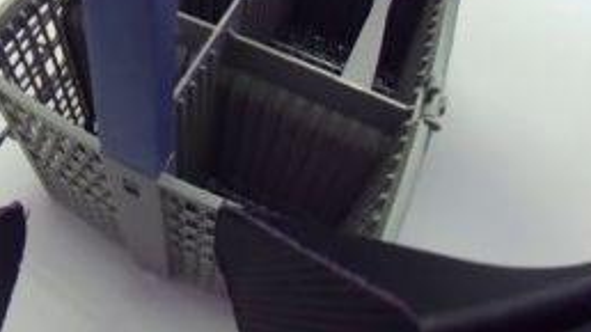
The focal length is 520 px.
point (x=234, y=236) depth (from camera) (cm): 10.4
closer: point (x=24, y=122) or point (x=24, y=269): point (x=24, y=122)
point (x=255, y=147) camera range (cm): 21.6
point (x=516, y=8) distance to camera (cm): 37.8
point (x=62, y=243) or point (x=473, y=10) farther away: point (x=473, y=10)
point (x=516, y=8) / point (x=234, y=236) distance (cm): 36.0
